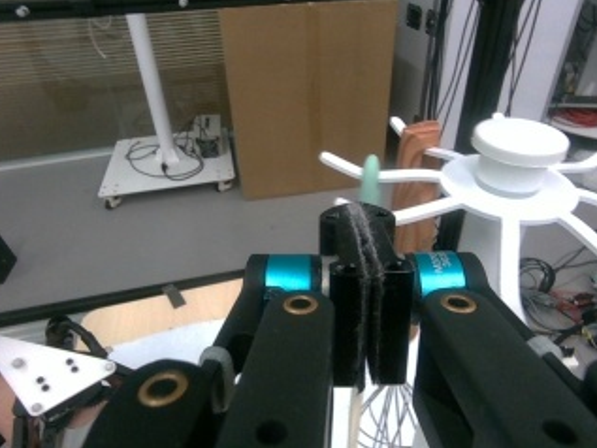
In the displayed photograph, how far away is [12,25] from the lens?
210.1 centimetres

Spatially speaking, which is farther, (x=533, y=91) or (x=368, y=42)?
(x=533, y=91)

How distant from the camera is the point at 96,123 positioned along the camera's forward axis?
245.7 centimetres

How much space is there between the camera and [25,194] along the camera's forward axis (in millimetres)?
2214

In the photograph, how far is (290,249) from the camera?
1.75m

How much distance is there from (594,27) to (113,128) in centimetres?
286.5

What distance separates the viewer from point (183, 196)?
2.12m

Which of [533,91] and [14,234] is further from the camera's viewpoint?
[533,91]

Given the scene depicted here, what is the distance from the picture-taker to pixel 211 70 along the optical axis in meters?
2.36

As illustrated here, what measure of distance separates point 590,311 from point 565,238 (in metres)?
0.49

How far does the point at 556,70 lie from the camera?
2.10m

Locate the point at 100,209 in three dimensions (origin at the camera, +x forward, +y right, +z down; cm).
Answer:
(206.7, -98.4, -7.1)

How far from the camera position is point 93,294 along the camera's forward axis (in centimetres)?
159.2

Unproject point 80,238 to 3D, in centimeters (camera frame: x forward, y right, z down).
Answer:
(188.6, -99.2, 6.4)

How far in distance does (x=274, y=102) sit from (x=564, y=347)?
4.701ft

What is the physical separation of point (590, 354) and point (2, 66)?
9.598 ft

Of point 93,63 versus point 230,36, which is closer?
point 230,36
